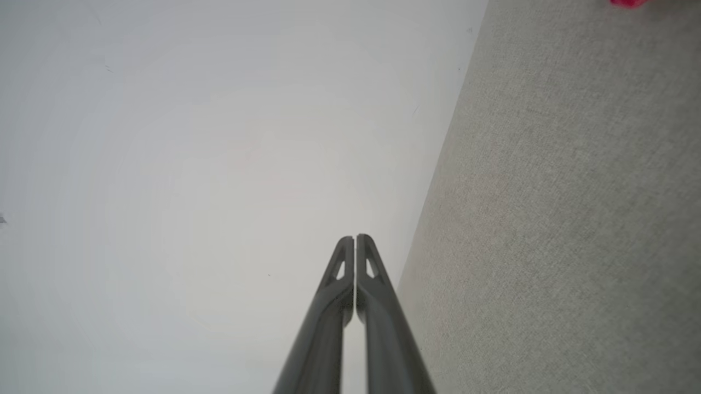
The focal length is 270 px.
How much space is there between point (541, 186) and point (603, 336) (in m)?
0.096

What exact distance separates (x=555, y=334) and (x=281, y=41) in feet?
1.804

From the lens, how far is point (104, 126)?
49.5 cm

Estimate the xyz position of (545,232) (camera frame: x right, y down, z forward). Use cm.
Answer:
(13.3, 2.6, 18.1)

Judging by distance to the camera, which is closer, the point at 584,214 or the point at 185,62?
the point at 584,214

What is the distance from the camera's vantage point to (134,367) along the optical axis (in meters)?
0.754

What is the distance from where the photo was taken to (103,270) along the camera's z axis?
64.1 cm

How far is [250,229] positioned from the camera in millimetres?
617

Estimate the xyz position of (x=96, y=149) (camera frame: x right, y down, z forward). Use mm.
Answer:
(-491, -89, 511)

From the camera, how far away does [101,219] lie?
586 mm

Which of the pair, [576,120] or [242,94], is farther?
[242,94]

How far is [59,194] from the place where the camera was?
1.771 feet

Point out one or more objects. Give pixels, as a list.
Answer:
- garment [628,3]

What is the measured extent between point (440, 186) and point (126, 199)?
635 millimetres

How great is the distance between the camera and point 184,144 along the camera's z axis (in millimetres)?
526

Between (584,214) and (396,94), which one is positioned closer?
(584,214)

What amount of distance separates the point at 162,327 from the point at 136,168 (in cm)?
47.2

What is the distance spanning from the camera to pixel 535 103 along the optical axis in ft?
0.667
